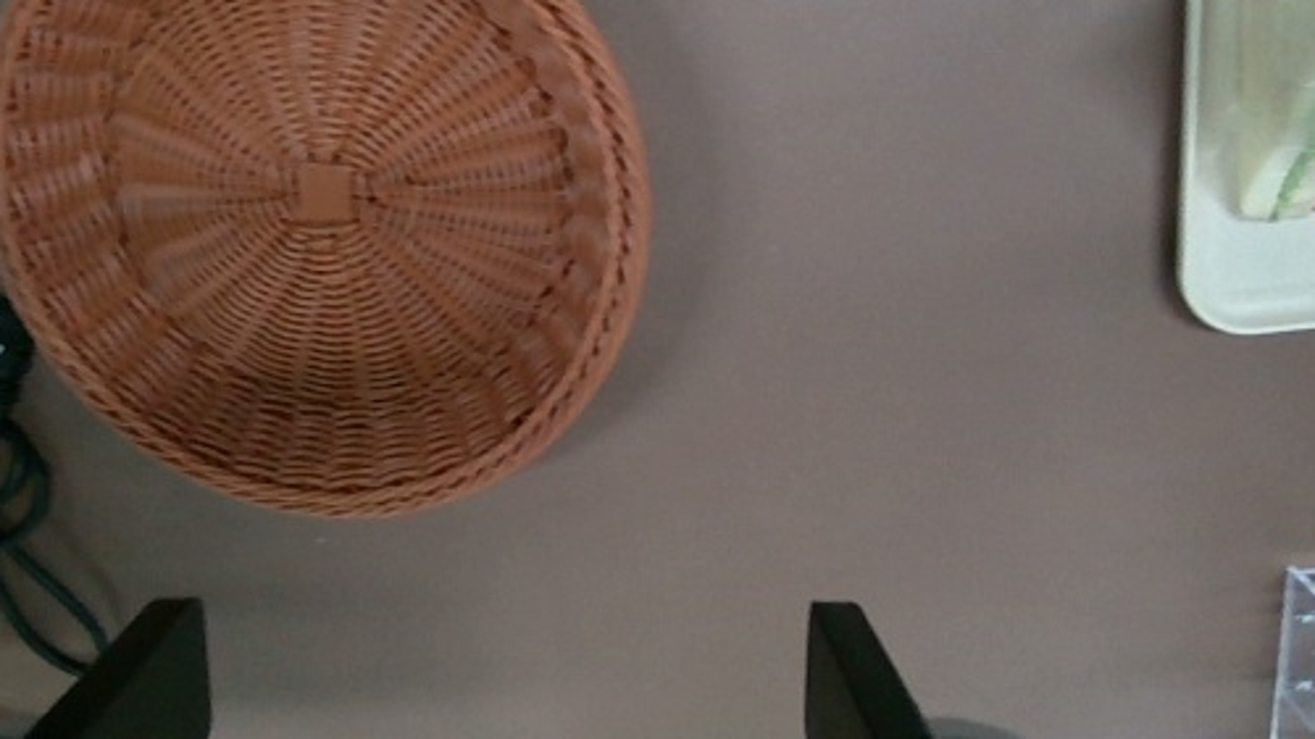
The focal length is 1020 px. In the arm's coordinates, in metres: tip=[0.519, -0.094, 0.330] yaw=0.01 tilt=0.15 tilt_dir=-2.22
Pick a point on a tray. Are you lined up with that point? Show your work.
Tray: pixel (1287, 264)
Spot straight below the gripper: (617, 233)
Offset right in the picture ~ 0.303 m
Offset up in the picture ~ -0.025 m
Picture right, in the arm's axes = (cos(yaw), sin(yaw)) = (cos(0.01), sin(0.01)) = (1.000, 0.010)
Picture up, in the arm's axes = (-sin(yaw), cos(yaw)) = (-0.010, 1.000)
Move = offset right * picture right + offset up * picture up = 0.303 * (1.000, 0.010) + (-0.025) * (-0.010, 1.000) = (0.303, -0.022) m
Target = tip + move = (0.519, -0.094) + (0.303, -0.022) = (0.822, -0.116) m
Distance to move = sqrt(0.303**2 + (-0.022)**2) = 0.304 m
Lined up (within 0.02 m)? 0.304 >= 0.02, so no
